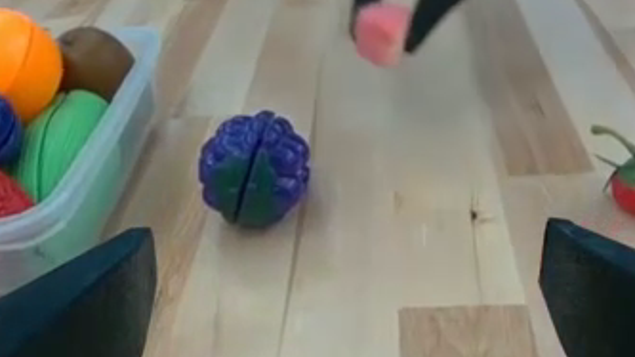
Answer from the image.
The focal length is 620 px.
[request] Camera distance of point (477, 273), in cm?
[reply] Somewhere near 24.7cm.
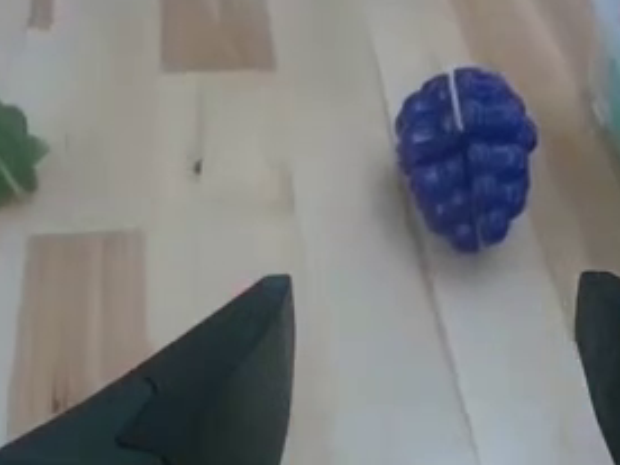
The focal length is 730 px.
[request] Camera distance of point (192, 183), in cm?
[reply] Somewhere near 26.8cm.
